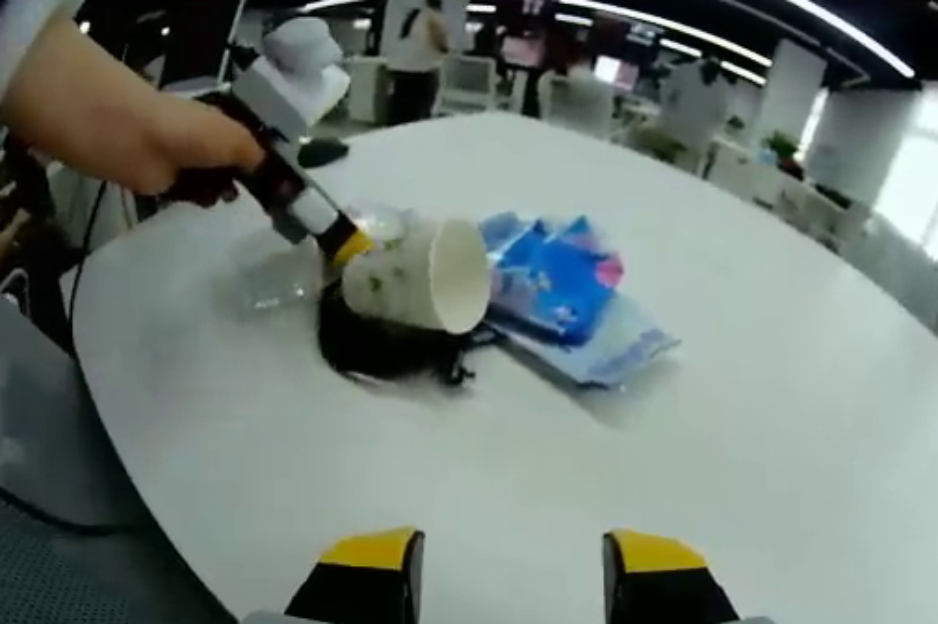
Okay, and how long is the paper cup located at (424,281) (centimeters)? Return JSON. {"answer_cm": 9.5}
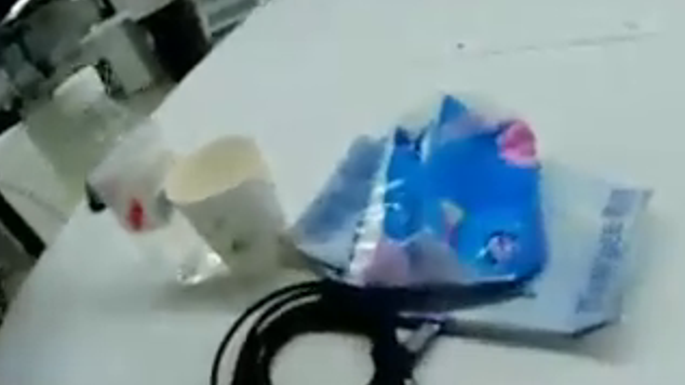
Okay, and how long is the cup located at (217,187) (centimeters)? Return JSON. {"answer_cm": 9.4}
